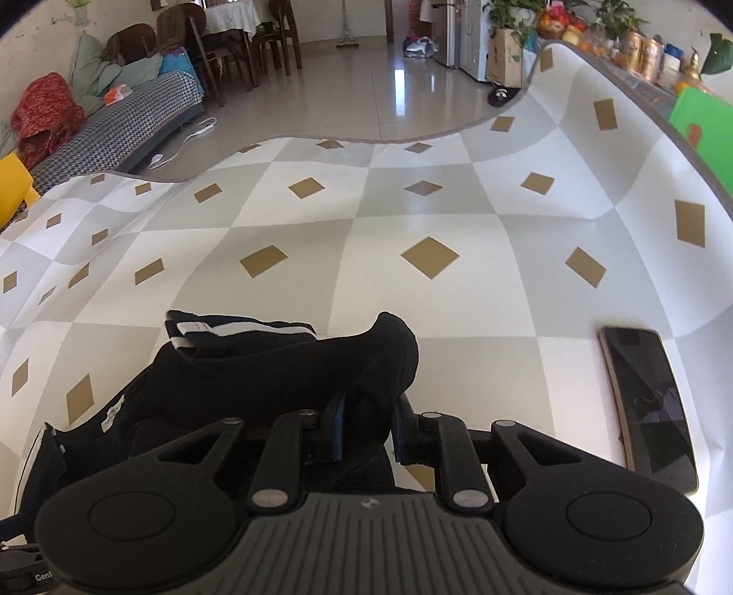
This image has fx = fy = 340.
depth reading for the point at column 128, row 534: 0.04 m
depth reading for the point at column 439, row 39: 2.19 m
depth reading for the point at column 412, row 229: 0.36 m
depth reading for the point at column 500, row 78: 1.49 m
depth reading for the point at column 446, row 53: 2.05 m
depth reading for the point at column 165, row 100: 1.29 m
